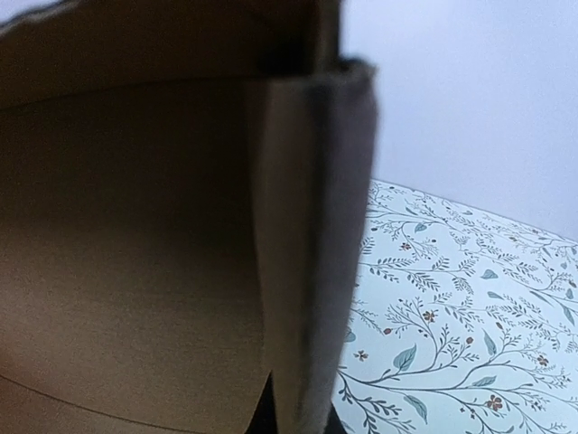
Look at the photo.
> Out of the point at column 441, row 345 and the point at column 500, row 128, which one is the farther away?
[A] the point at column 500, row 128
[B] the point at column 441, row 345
[A]
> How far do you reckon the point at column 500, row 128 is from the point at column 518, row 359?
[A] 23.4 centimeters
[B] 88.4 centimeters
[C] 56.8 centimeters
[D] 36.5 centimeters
[D]
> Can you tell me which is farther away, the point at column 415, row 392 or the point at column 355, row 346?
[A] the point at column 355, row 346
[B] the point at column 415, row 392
[A]
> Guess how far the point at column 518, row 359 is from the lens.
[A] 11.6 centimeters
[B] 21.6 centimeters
[B]
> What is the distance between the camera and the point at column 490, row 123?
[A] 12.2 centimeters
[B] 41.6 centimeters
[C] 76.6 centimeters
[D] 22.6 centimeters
[B]
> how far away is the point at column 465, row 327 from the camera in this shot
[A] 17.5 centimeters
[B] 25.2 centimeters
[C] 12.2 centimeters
[B]
